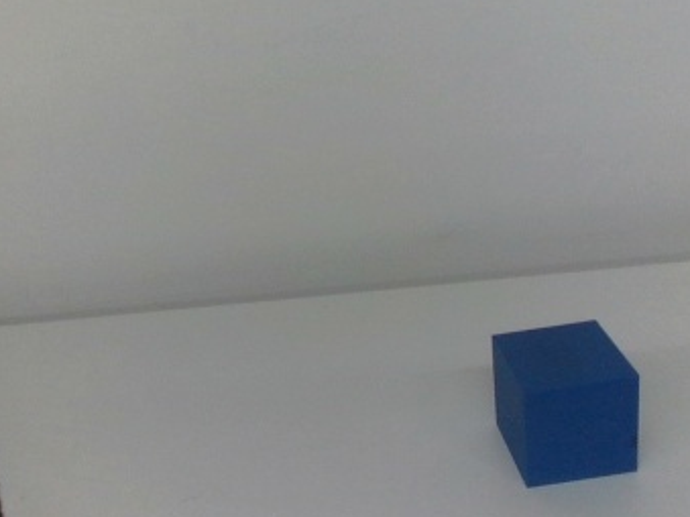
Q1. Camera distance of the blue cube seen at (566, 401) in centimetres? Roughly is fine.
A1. 39

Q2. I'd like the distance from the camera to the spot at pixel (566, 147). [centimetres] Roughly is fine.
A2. 59

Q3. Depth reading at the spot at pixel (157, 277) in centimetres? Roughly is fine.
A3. 62

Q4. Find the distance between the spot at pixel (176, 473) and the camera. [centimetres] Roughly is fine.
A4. 44

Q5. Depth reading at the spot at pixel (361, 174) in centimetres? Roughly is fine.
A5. 60

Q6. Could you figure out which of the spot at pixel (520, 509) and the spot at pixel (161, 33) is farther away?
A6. spot at pixel (161, 33)

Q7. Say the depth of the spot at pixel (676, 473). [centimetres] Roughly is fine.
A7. 41

